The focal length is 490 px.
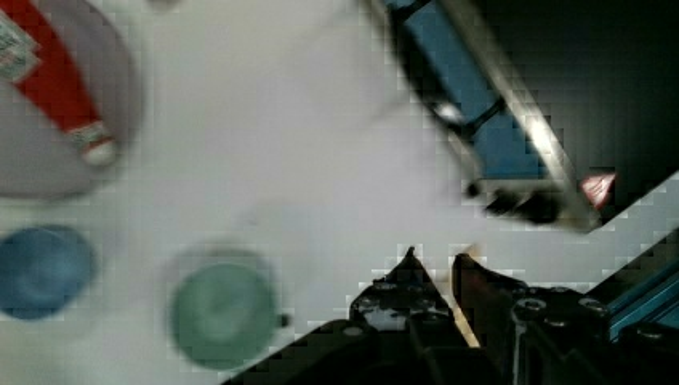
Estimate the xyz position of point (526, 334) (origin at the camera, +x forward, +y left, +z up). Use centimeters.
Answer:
(12.1, -4.4, -3.6)

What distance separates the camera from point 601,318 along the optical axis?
11.6 centimetres

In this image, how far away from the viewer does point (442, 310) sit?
0.12m

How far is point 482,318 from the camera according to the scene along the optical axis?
0.507 feet

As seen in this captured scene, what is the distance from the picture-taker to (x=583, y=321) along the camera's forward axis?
0.371ft

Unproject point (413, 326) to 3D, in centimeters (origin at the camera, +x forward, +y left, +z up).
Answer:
(11.0, -1.5, -3.1)

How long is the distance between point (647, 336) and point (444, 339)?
1.79 inches

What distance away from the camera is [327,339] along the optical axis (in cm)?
10.4

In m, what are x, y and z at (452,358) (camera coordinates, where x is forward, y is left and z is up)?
(0.088, -0.019, -0.030)

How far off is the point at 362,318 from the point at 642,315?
1.906ft

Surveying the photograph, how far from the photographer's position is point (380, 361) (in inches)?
4.25

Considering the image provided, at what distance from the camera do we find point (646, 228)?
550 millimetres

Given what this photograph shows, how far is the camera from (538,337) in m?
0.12

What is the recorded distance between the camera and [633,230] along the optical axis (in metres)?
0.55
